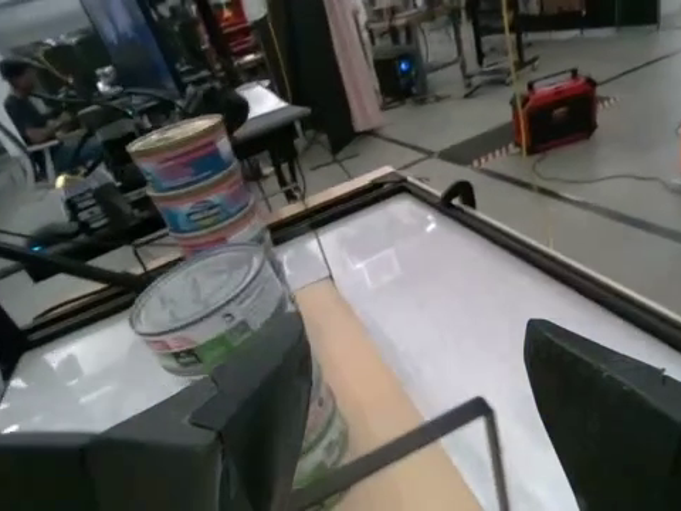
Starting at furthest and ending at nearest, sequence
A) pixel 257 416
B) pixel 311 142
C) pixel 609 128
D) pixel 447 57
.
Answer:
pixel 447 57 → pixel 311 142 → pixel 609 128 → pixel 257 416

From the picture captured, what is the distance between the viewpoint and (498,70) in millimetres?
4935

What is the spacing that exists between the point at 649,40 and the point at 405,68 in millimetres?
2517

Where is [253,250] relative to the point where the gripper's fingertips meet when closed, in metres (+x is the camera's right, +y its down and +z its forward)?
(-0.074, -0.022, 0.187)

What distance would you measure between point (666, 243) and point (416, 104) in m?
3.605

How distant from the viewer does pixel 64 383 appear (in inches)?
26.86

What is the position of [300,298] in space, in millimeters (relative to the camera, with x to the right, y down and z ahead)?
(-51, 56, 603)

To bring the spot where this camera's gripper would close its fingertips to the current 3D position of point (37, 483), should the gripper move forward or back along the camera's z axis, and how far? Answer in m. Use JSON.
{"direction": "back", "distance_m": 0.071}

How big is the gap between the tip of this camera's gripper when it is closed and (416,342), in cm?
43.7

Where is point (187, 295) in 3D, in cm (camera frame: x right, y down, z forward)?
(-8.8, 2.4, 27.5)

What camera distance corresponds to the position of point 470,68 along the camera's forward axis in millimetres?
5221

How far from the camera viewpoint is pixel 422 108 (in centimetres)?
483.4

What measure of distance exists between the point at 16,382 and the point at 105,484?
848 millimetres

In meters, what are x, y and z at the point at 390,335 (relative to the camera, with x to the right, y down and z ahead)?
(0.062, 0.098, 0.558)

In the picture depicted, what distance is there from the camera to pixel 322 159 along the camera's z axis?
4.193 meters

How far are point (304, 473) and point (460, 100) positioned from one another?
4912 mm

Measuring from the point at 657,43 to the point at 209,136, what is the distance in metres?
5.457

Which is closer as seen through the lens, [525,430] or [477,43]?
[525,430]

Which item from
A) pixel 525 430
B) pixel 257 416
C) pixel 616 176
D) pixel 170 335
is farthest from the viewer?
pixel 616 176

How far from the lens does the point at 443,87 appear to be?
16.957ft

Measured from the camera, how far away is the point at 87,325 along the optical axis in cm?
81.7

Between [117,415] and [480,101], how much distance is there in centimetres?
455.1

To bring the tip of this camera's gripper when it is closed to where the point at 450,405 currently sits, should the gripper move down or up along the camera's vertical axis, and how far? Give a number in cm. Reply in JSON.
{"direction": "down", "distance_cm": 12.7}

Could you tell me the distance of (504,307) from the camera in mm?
537

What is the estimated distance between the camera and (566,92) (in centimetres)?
287.7

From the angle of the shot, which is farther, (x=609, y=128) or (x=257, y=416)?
(x=609, y=128)

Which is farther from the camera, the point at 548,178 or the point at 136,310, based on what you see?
the point at 548,178
